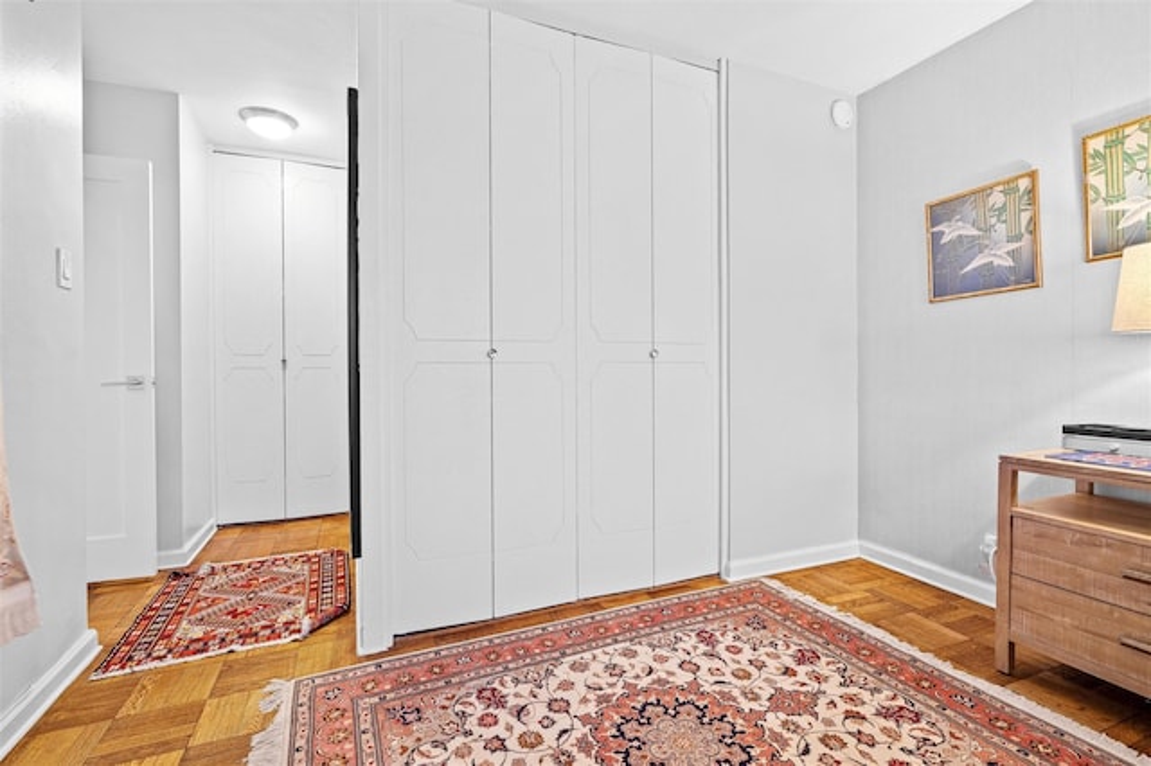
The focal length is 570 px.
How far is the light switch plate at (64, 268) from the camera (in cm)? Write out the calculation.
Edges: (63, 247), (64, 289)
Real size ≈ 14.6 cm
Apparent size = √((64 - 63)² + (289 - 247)²) = 42 px
Distance from the camera = focal length · real size / apparent size = 570 · 14.6 / 42 = 198.1 cm
